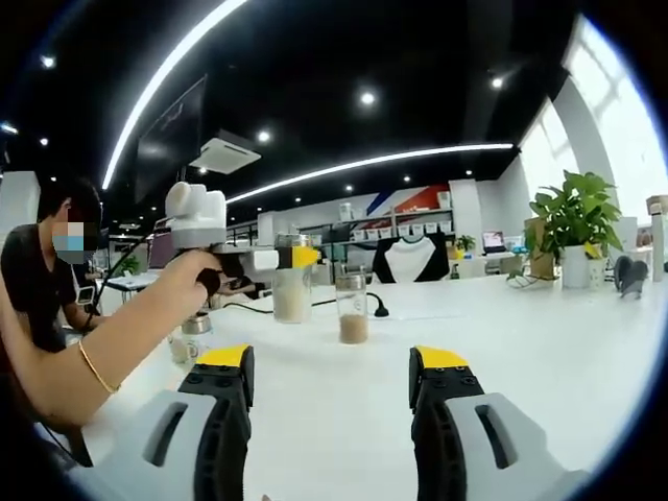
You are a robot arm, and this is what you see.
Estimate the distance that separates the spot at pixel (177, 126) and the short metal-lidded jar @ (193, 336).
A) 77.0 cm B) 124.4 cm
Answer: A
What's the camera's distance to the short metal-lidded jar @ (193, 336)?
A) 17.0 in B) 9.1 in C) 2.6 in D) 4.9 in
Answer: B
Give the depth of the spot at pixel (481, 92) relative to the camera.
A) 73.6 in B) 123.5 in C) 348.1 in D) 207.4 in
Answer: A
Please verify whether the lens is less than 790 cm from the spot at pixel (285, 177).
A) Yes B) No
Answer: A
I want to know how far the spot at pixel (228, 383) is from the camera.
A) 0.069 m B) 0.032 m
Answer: A
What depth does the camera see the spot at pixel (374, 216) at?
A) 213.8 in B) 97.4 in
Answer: A
